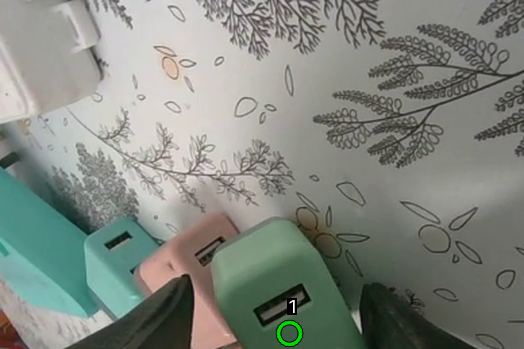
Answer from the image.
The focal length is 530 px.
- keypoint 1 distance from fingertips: 18mm.
